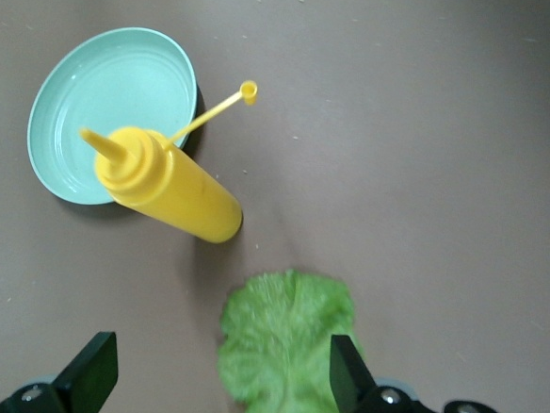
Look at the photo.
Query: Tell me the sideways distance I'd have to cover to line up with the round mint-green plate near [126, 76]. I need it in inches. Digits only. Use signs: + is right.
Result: -5
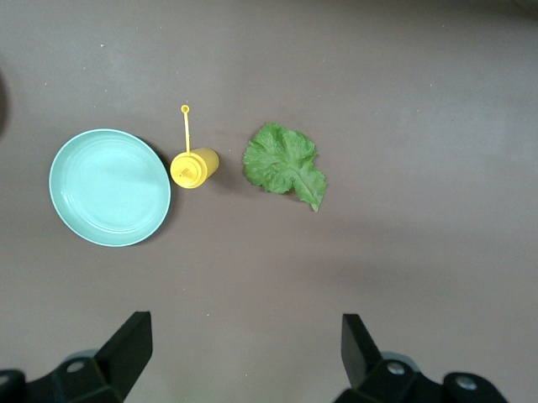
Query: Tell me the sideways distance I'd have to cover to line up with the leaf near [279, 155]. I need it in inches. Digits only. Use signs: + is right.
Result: 1
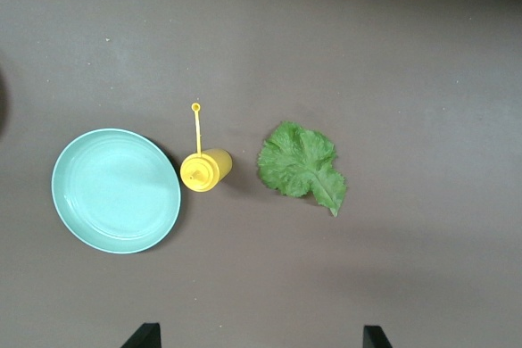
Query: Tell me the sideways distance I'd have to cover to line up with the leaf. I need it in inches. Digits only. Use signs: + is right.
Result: 1
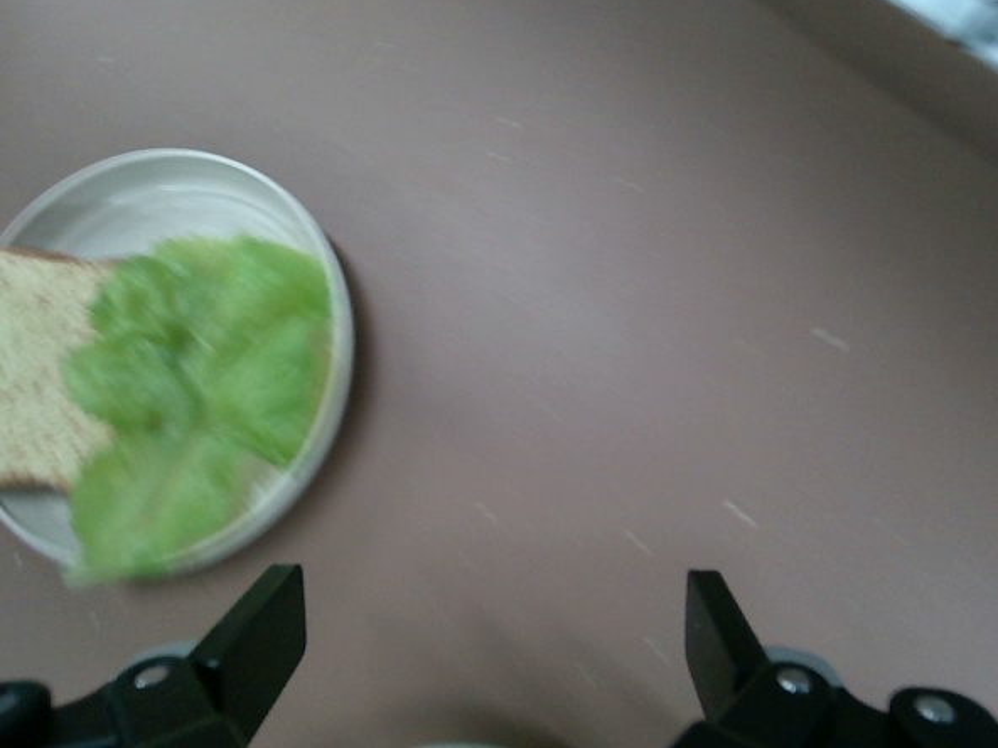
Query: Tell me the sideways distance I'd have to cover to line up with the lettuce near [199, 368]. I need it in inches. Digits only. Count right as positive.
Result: -6
